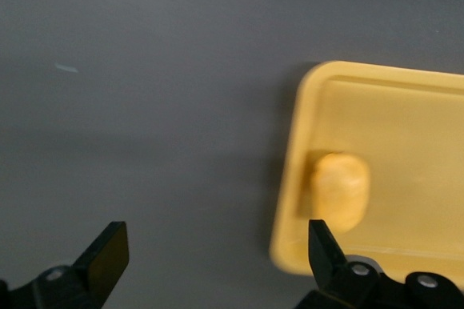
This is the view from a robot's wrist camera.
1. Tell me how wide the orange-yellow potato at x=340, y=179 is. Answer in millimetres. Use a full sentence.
The real-world width of the orange-yellow potato at x=340, y=179 is close to 61 mm.
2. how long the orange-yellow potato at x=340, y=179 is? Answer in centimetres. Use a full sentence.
The longest side of the orange-yellow potato at x=340, y=179 is approximately 8.9 cm.
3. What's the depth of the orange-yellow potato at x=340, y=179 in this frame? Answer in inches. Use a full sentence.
The depth of the orange-yellow potato at x=340, y=179 is 12.6 in.
